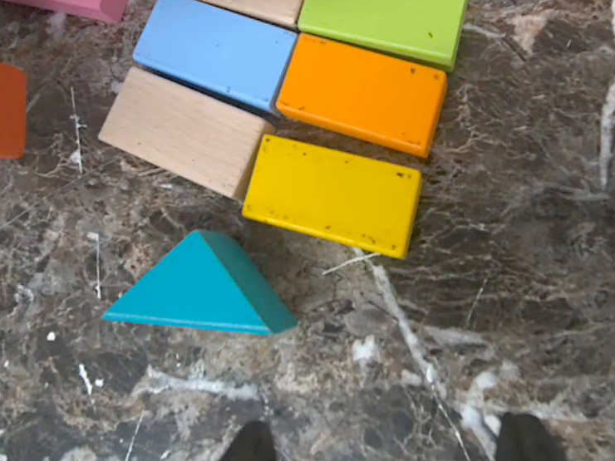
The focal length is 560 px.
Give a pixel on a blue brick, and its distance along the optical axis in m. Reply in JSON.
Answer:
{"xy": [214, 48], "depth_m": 0.213}

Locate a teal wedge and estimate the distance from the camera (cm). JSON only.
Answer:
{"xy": [204, 289], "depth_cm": 18.9}

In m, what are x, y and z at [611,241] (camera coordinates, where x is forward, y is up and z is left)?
(0.183, -0.004, -0.105)

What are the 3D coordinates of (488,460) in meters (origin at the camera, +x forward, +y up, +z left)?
(0.191, -0.069, -0.061)

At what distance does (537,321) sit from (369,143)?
8.3cm

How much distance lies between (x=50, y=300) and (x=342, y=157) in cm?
12.6

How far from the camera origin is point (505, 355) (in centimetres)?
19.1

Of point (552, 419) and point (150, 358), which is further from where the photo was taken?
point (150, 358)

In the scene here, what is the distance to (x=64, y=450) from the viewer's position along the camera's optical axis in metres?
0.231

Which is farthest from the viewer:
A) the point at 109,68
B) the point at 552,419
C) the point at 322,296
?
the point at 109,68

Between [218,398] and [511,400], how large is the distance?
0.102 meters

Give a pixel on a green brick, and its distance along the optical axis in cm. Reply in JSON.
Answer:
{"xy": [383, 7], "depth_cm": 19.6}

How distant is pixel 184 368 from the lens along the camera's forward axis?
22.1cm

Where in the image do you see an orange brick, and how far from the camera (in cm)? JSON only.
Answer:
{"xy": [361, 103], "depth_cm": 19.6}

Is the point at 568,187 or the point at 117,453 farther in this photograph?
the point at 117,453

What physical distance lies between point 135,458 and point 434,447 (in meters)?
0.105

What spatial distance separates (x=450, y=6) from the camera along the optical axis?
0.621 feet

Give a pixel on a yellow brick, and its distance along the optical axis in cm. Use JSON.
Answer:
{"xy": [332, 196], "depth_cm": 19.7}

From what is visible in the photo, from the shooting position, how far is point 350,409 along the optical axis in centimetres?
20.4

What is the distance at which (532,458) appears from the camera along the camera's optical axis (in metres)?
0.084

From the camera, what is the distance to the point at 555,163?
7.48 inches

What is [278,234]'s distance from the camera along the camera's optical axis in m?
0.216
